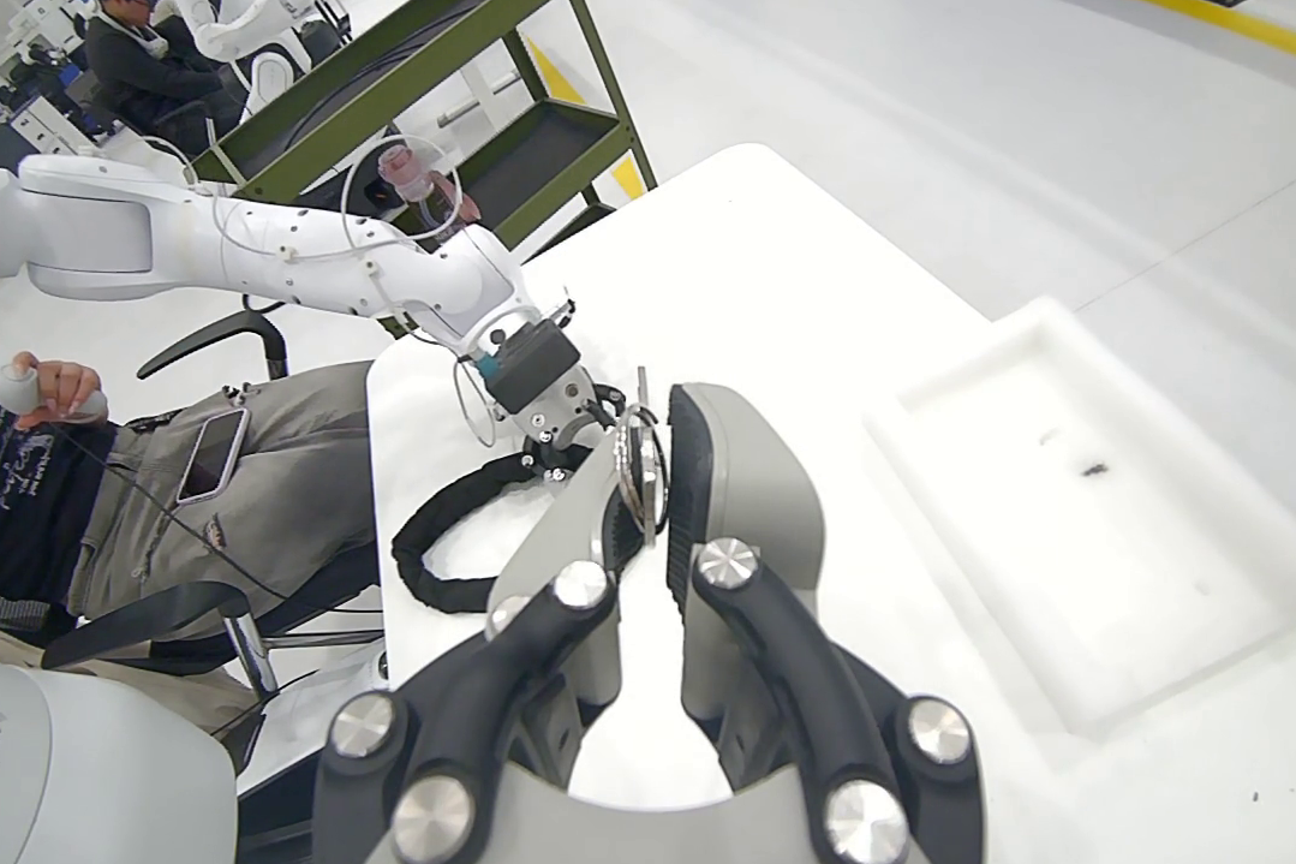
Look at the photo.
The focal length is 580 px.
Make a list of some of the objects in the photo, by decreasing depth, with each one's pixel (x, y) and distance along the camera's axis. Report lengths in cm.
black office chair: [186, 126], 237.0 cm
smartphone: [211, 463], 78.6 cm

